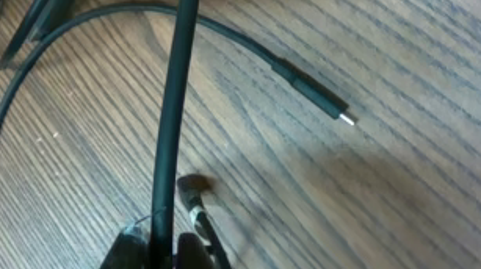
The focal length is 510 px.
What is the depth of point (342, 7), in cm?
21.2
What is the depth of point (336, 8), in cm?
21.3
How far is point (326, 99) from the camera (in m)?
0.206
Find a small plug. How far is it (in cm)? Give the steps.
Position in the image: (303, 82)
Edge pixels: (276, 63), (354, 121)
Size in pixels = sqrt((354 - 276)^2 + (121 - 63)^2) = 97 px
Physical size: about 3.9 cm
Depth = focal length * physical size / size in pixels = 510 * 3.9 / 97 = 20.5 cm
